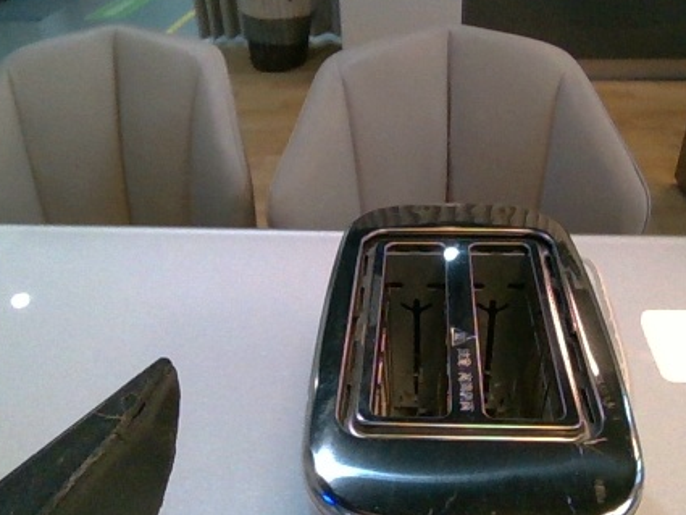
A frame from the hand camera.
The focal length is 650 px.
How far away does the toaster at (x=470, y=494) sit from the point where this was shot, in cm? Roughly 26.2 cm.
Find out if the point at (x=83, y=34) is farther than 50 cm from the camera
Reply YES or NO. YES
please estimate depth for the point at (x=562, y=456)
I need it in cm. Around 27.3 cm.
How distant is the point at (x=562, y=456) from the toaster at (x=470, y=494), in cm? Around 4.5 cm, point to point.
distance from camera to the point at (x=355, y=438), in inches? 11.4 in.
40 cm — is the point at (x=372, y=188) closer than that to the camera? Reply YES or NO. NO
